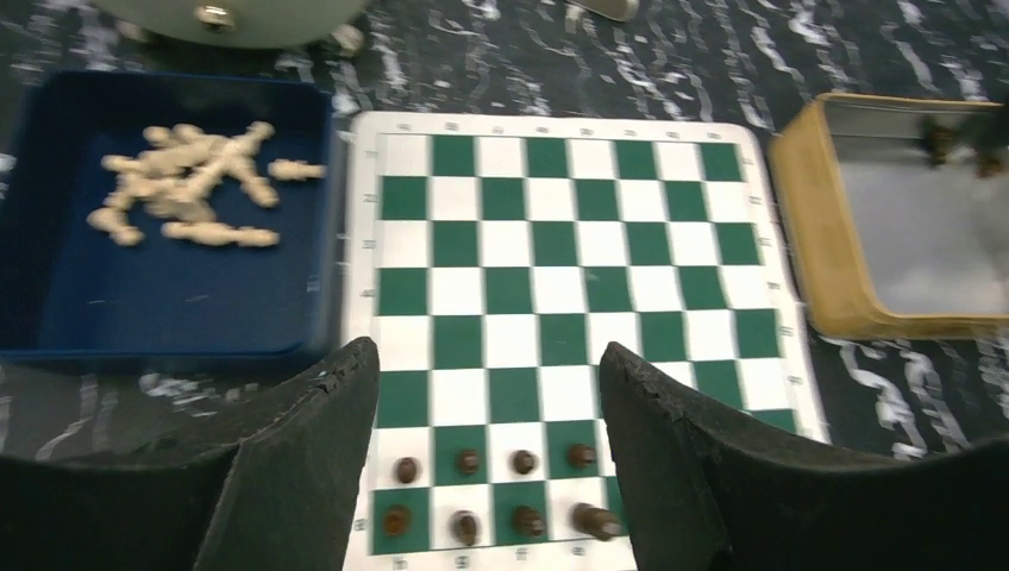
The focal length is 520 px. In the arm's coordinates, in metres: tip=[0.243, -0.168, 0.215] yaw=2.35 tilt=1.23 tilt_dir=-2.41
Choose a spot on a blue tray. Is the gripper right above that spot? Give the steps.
Blue tray: pixel (169, 303)
Where the gripper would land: (451, 420)
Error right in the image ≈ -0.189 m
Error up in the image ≈ 0.072 m
Image right, in the arm's axes = (cos(yaw), sin(yaw)) = (cos(2.35), sin(2.35)) = (-0.703, 0.711)
Image up, in the arm's axes = (-sin(yaw), cos(yaw)) = (-0.711, -0.703)
Move = error right × image right + error up × image up = -0.189 × (-0.703, 0.711) + 0.072 × (-0.711, -0.703) = (0.082, -0.185) m
New position = tip + move = (0.243, -0.168) + (0.082, -0.185) = (0.325, -0.353) m
Length of the move = √(0.082² + (-0.185)²) = 0.202 m
Lined up (within 0.02 m)? 0.202 ≥ 0.02, so no
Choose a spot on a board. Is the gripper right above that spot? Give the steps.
Board: pixel (555, 237)
Where the gripper would land: (451, 420)
Error right in the image ≈ 0.073 m
Error up in the image ≈ 0.134 m
Image right, in the arm's axes = (cos(yaw), sin(yaw)) = (cos(2.35), sin(2.35)) = (-0.703, 0.711)
Image up, in the arm's axes = (-sin(yaw), cos(yaw)) = (-0.711, -0.703)
Move = error right × image right + error up × image up = 0.073 × (-0.703, 0.711) + 0.134 × (-0.711, -0.703) = (-0.147, -0.042) m
New position = tip + move = (0.243, -0.168) + (-0.147, -0.042) = (0.096, -0.210) m
Length of the move = √((-0.147)² + (-0.042)²) = 0.153 m
Lined up (within 0.02 m)? 0.153 ≥ 0.02, so no
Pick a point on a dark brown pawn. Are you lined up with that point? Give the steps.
Dark brown pawn: pixel (398, 516)
Where the gripper would land: (451, 420)
Error right in the image ≈ -0.031 m
Error up in the image ≈ -0.057 m
Image right, in the arm's axes = (cos(yaw), sin(yaw)) = (cos(2.35), sin(2.35)) = (-0.703, 0.711)
Image up, in the arm's axes = (-sin(yaw), cos(yaw)) = (-0.711, -0.703)
Move = error right × image right + error up × image up = -0.031 × (-0.703, 0.711) + (-0.057) × (-0.711, -0.703) = (0.062, 0.018) m
New position = tip + move = (0.243, -0.168) + (0.062, 0.018) = (0.305, -0.150) m
Length of the move = √(0.062² + 0.018²) = 0.065 m
Lined up (within 0.02 m)? 0.065 ≥ 0.02, so no
